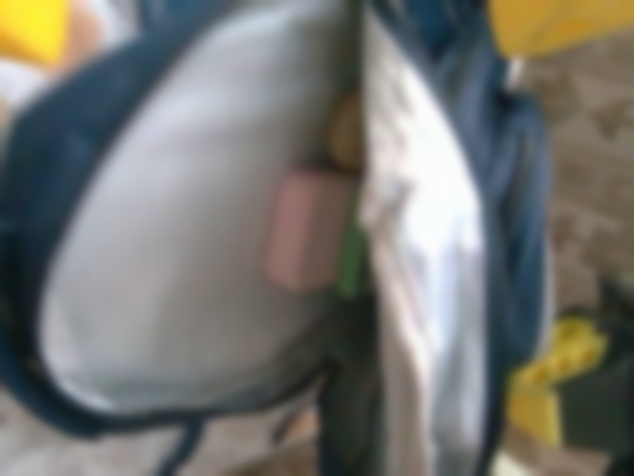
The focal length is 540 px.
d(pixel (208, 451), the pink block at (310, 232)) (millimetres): 306
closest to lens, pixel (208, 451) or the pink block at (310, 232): pink block at (310, 232)
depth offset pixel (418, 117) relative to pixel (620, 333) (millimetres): -55
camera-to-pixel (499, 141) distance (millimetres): 255
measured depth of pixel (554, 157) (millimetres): 670
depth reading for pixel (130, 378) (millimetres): 309
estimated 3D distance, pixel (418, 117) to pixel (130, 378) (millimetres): 220
